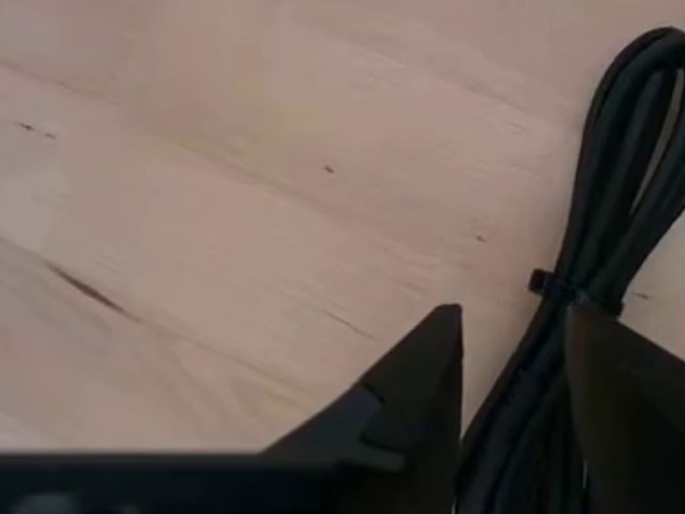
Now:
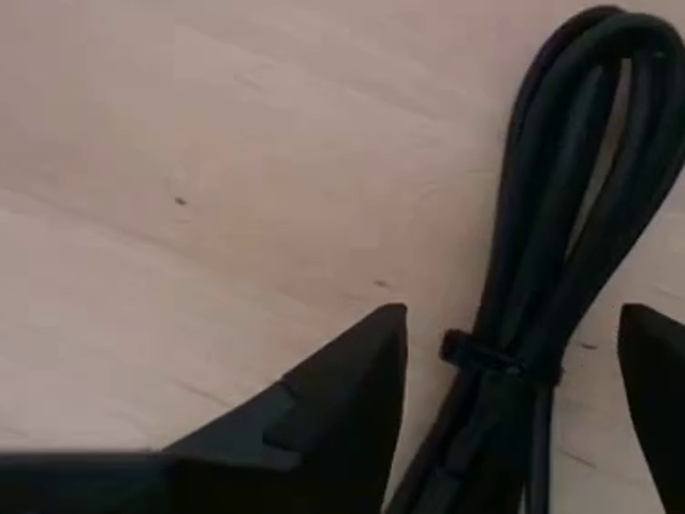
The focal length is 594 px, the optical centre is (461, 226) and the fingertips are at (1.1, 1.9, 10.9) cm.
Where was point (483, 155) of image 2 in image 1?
[564, 141]
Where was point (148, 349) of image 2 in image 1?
[300, 283]
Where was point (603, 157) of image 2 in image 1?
[661, 142]
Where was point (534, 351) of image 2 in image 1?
[602, 288]
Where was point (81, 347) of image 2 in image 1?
[248, 279]
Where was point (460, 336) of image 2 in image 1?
[544, 273]
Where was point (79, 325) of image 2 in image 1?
[247, 262]
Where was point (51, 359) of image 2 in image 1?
[226, 287]
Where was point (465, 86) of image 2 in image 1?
[551, 89]
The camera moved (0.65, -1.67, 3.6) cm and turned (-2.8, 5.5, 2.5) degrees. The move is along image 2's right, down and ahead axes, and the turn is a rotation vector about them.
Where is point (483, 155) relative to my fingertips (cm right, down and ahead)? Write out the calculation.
Same point in image 1: (564, 141)
Lens distortion: small
Without the rotation = (564, 141) rotated by (2.8, -5.5, -2.5) degrees = (502, 109)
Shift in y = 109 - 155 = -46 px
Pixels from centre = 109 - 226 = -117 px
Depth = (focal length * move down - pixels from centre * move ahead) / shift = (594 * (-1.67) - (-117) * 3.6) / (-46) = (-991.98 - (-421.2)) / (-46) = -570.78 / (-46) = 12.4 cm
Right of the camera = (x - centre x) * depth / focal length = (483 - 461) * 12.4 / 594 = 0.5 cm
Down from the camera = (y - centre y) * depth / focal length = (155 - 226) * 12.4 / 594 = -1.5 cm
From the fingertips = (right, down, depth) - fingertips = (0.5, -1.5, 12.4) - (1.1, 1.9, 10.9) = (-0.6, -3.4, 1.5) cm
If I closed now, would that point be between the fingertips? no
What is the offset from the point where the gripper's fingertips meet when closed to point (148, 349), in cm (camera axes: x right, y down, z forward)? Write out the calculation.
Same point in image 1: (300, 283)
Lens distortion: small
Without the rotation = (300, 283) rotated by (2.8, -5.5, -2.5) degrees = (240, 264)
Shift in x = 240 - 148 = 92 px
Pixels from centre = 240 - 461 = -221 px
Depth = (focal length * move right - pixels from centre * move ahead) / shift = (594 * 0.65 - (-221) * 3.6) / 92 = (386.1 - (-795.6)) / 92 = 1181.7 / 92 = 12.8 cm
Right of the camera = (x - centre x) * depth / focal length = (148 - 461) * 12.8 / 594 = -6.7 cm
Down from the camera = (y - centre y) * depth / focal length = (349 - 226) * 12.8 / 594 = 2.7 cm
From the fingertips = (right, down, depth) - fingertips = (-6.7, 2.7, 12.8) - (1.1, 1.9, 10.9) = (-7.8, 0.8, 1.9) cm
If I closed now, would that point be between the fingertips? no
